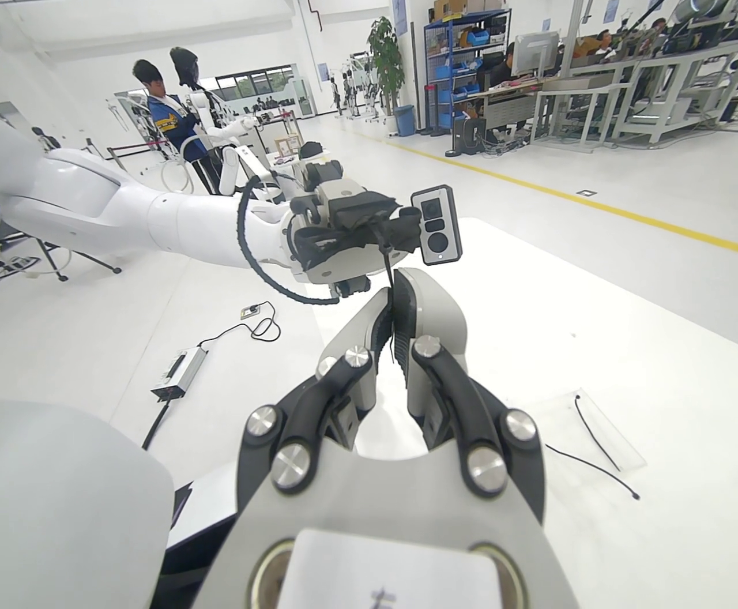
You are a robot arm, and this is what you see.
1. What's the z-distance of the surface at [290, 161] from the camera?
2.42 m.
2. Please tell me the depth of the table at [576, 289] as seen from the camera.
0.54 m.
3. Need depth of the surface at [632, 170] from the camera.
2.45 m.
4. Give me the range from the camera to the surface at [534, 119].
3.42 m.
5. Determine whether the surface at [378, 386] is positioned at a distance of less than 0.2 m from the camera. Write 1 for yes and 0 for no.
0
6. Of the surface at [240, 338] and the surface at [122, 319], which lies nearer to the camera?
The surface at [240, 338].
